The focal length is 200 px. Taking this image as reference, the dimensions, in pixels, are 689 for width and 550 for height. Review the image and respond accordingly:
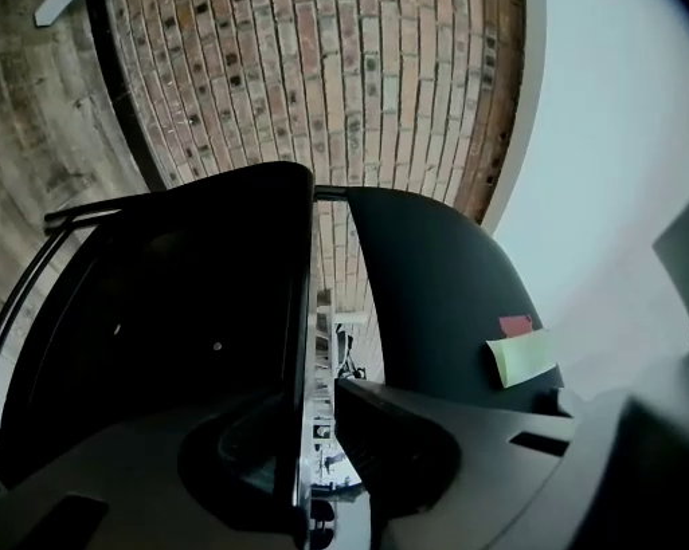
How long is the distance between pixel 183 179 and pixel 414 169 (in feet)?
2.857

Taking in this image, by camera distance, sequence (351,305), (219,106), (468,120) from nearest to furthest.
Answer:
(219,106) → (468,120) → (351,305)

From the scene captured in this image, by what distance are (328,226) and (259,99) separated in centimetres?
52.3

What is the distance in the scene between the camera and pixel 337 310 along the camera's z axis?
128.6 centimetres

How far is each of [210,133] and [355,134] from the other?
0.483 metres

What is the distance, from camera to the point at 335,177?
695mm

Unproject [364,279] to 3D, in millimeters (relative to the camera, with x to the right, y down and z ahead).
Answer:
(109, 25, 1099)

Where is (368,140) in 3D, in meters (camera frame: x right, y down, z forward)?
(0.090, -0.446, 0.610)

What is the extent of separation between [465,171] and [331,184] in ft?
1.728

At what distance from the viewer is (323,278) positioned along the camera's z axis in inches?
41.76

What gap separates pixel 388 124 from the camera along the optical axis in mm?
578

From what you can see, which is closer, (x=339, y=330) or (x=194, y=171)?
(x=194, y=171)

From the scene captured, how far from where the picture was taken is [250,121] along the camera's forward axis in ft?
1.685

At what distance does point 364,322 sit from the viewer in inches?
55.91

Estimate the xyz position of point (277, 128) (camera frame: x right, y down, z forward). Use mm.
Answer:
(-200, -473, 546)

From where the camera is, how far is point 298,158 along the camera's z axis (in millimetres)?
629

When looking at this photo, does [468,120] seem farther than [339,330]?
No

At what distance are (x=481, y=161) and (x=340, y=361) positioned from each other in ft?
3.840

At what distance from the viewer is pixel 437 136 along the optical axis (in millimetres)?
611

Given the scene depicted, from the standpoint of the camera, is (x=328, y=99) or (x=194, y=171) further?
(x=194, y=171)

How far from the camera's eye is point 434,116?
1.841 ft

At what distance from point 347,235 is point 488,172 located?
650 mm

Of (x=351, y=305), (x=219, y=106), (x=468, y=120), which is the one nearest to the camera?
(x=219, y=106)
